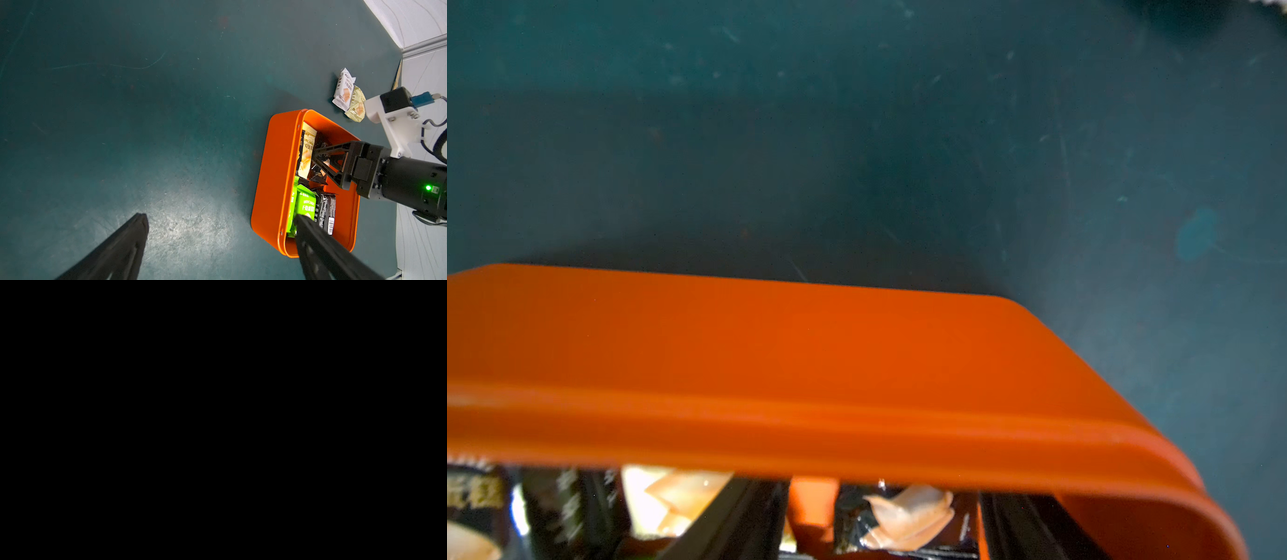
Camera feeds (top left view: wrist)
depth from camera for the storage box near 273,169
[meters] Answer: about 0.217 m
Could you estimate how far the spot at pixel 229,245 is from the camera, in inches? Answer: about 8.4 in
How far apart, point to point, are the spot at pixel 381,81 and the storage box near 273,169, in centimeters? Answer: about 51.5 cm
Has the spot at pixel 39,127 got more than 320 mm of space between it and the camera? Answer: nope
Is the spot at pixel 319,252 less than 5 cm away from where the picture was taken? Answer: nope
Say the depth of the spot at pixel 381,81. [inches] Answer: about 18.3 in
